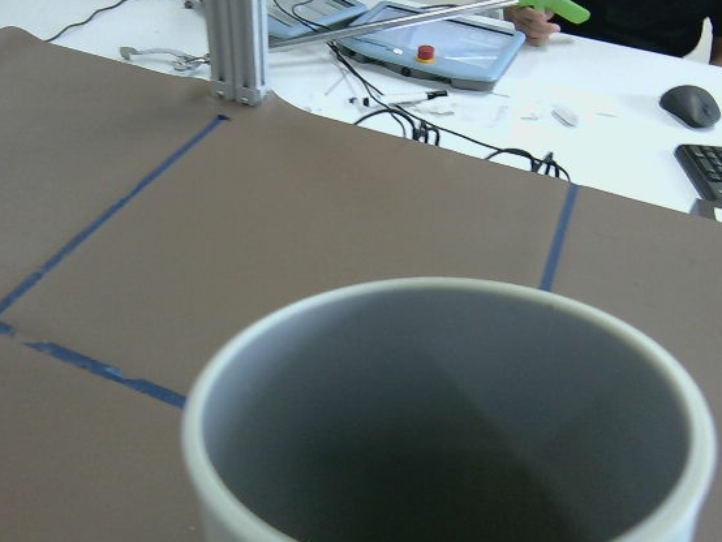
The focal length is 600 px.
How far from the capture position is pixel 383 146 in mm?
678

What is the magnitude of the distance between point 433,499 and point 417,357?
44 millimetres

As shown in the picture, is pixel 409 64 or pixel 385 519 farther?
pixel 409 64

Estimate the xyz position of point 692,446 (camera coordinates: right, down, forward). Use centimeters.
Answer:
(6.1, 3.2, 11.0)

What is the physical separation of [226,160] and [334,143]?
0.121 m

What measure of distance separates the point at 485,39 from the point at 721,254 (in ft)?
2.151

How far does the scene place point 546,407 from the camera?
0.473ft

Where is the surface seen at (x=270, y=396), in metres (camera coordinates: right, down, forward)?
(-0.022, 0.030, 0.146)

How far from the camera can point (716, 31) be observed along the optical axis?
128.1 centimetres

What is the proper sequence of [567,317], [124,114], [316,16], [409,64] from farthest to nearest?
[316,16], [409,64], [124,114], [567,317]

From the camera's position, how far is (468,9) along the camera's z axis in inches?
43.49

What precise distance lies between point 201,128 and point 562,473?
2.030 feet

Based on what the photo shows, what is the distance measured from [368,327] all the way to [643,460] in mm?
66

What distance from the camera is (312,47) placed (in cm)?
107.1

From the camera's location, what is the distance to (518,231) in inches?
22.99

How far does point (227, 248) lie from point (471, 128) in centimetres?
50.6

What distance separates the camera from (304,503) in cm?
16.0

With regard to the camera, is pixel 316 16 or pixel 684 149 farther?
pixel 316 16

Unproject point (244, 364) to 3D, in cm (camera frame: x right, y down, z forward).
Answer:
(-2.6, 2.1, 13.8)

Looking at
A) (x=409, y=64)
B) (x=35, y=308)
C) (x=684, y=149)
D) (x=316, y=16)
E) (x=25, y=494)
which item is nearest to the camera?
(x=25, y=494)

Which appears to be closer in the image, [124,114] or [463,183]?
[463,183]

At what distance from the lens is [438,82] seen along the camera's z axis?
998mm

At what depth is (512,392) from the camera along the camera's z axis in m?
0.147
